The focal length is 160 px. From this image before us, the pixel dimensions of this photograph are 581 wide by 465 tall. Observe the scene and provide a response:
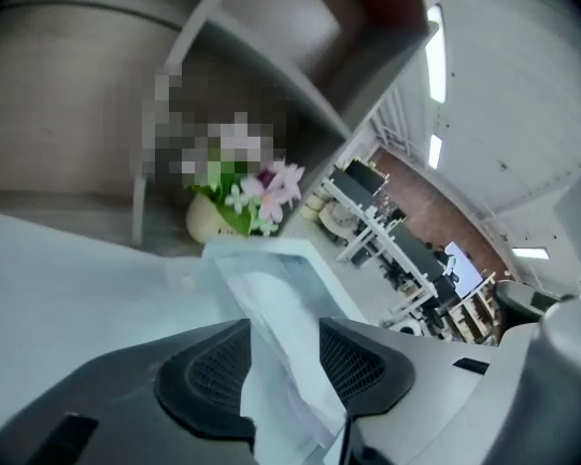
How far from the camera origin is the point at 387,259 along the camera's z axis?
13.279 ft

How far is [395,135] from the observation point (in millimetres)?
3636

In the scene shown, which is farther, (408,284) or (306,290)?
(408,284)

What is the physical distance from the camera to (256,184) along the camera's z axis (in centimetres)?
20.8

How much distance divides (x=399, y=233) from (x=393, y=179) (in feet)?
11.100

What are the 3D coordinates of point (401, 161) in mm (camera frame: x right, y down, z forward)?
(3312, -2103, 4138)

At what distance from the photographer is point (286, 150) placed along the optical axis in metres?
0.333

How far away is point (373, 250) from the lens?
13.461ft

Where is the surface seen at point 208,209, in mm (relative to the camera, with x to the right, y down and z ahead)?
(-129, -37, 237)

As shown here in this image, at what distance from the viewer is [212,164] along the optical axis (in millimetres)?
180

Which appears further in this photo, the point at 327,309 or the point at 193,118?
the point at 327,309

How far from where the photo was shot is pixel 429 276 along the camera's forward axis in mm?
1579

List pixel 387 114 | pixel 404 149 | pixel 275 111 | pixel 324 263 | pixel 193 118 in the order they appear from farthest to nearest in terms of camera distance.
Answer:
pixel 404 149 > pixel 387 114 > pixel 324 263 > pixel 275 111 > pixel 193 118

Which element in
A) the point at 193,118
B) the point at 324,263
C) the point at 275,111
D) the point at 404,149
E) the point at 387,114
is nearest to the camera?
the point at 193,118

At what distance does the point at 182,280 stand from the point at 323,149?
31.6 centimetres

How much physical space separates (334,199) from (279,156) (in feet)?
8.820

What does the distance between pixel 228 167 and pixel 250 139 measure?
0.146 ft

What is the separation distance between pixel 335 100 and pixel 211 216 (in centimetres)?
30.9

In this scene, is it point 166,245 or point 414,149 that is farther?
point 414,149

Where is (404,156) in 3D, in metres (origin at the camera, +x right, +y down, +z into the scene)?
(3.407, -2.283, 4.117)

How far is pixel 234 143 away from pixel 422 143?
4842 millimetres

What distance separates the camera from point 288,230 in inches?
88.19

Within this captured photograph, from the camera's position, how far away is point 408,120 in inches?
107.21
